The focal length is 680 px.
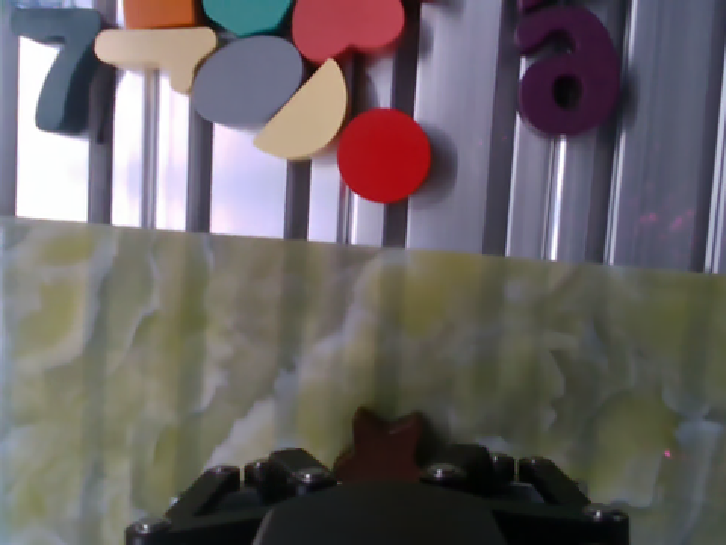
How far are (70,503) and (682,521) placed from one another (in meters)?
0.249

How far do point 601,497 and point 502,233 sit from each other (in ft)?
0.367

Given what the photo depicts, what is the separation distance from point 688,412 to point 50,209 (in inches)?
10.49

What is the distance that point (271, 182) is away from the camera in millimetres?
274

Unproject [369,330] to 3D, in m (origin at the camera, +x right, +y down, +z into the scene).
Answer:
(0.003, 0.023, 0.274)

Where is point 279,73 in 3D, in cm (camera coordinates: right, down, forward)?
(-3.2, -7.5, 25.9)

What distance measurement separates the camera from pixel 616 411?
26.7 centimetres

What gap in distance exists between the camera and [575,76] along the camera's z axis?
0.248 metres

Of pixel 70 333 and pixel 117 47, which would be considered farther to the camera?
pixel 70 333

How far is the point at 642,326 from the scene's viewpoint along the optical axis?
10.37 inches

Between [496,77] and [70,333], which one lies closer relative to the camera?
[496,77]

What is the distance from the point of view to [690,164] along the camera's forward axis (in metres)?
0.259

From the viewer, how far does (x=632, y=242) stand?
10.36 inches

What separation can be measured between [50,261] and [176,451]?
0.093 meters

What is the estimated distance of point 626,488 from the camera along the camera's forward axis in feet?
0.883

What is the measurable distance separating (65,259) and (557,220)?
7.78 inches

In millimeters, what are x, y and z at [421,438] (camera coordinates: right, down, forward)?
(23, 66, 273)

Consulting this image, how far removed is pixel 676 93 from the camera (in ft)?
0.846

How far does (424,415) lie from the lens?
0.274m
